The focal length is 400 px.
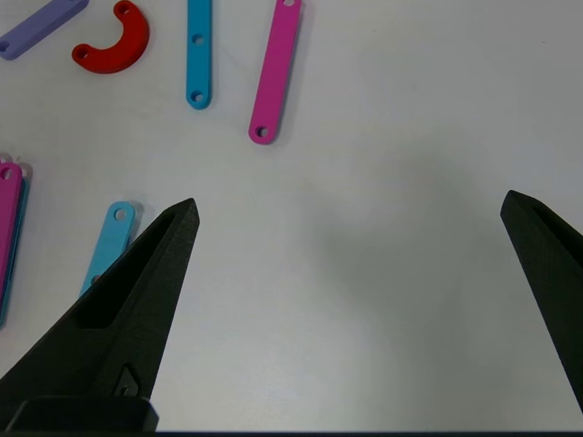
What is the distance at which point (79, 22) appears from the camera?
13.88 inches

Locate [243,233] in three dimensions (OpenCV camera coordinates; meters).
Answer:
(-0.034, 0.011, 0.294)

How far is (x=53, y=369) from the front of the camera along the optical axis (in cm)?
7.0

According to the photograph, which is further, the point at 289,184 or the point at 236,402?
the point at 289,184

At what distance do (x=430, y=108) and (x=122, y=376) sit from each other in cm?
28.5

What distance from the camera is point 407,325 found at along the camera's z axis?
26.5 cm

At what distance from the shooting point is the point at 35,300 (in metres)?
0.30

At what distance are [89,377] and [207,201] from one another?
0.24 m

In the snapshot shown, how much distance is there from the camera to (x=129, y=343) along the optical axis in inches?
3.17

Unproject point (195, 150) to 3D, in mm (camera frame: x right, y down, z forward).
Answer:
(-74, -52, 313)

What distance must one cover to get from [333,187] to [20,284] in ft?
0.80

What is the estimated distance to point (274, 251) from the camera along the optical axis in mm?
289

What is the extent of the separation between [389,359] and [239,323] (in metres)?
0.11

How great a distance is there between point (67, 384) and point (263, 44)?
0.31 metres

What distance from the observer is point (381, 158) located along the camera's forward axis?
0.29 metres

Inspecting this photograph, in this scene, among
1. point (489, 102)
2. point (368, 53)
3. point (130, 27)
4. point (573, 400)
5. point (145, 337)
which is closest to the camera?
point (145, 337)

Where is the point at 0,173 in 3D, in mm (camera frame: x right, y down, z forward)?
(-220, -34, 316)

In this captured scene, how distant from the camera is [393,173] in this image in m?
0.29

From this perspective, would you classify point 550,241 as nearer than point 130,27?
Yes

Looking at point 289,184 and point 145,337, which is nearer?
point 145,337

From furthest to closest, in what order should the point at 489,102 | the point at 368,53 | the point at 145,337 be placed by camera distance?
1. the point at 368,53
2. the point at 489,102
3. the point at 145,337

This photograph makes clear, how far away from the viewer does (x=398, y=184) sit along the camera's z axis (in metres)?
0.29
